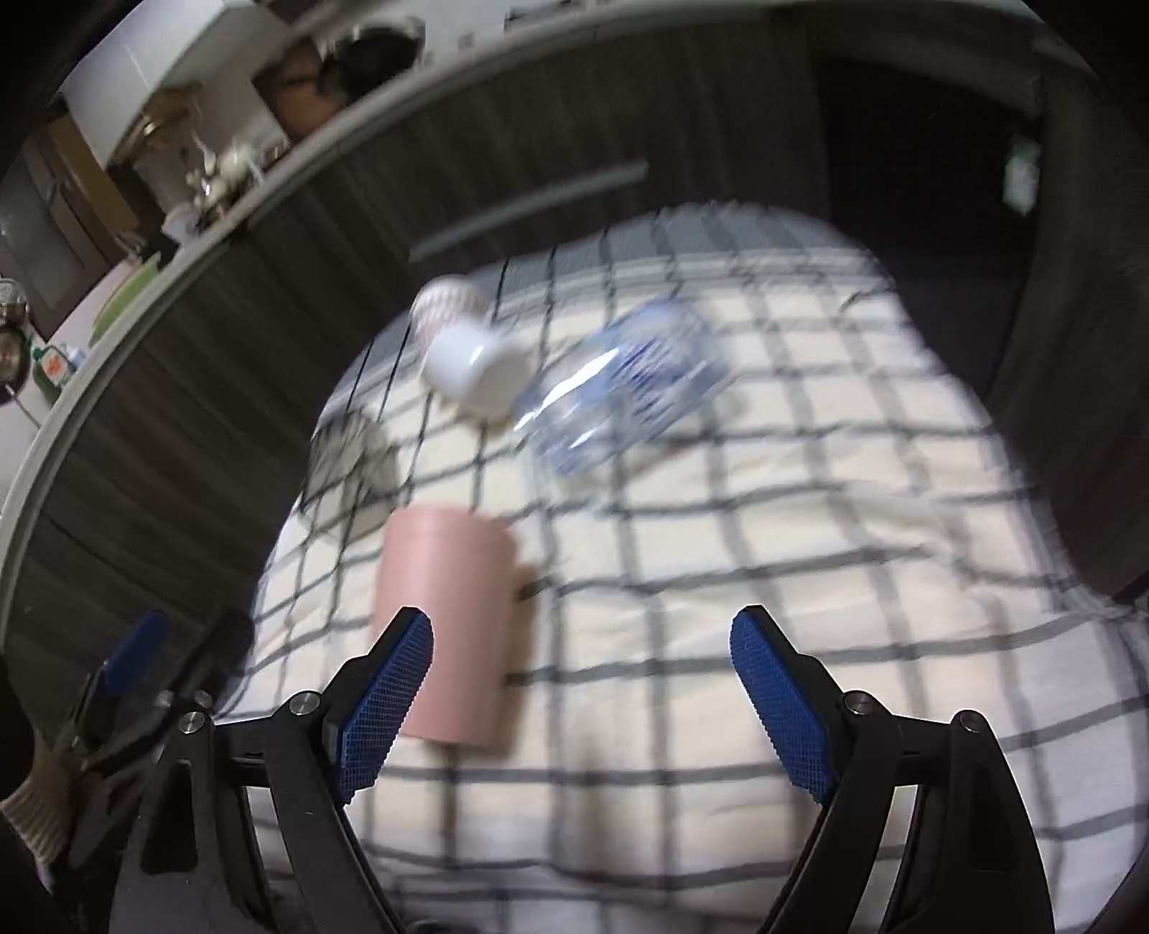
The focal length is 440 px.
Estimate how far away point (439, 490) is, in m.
0.312
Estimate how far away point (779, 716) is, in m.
0.079
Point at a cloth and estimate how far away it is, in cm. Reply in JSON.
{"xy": [844, 491], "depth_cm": 20.3}
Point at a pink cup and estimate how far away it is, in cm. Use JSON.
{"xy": [449, 562], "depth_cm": 18.9}
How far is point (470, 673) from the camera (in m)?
0.181
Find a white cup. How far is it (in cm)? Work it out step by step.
Pixel: (472, 364)
Edge pixels: (454, 402), (498, 333)
Size in pixels = √((498 - 454)² + (402 - 333)²) = 82 px
Physical size ≈ 5.7 cm
Distance from the camera = focal length × physical size / size in pixels = 440 × 5.7 / 82 = 30.6 cm
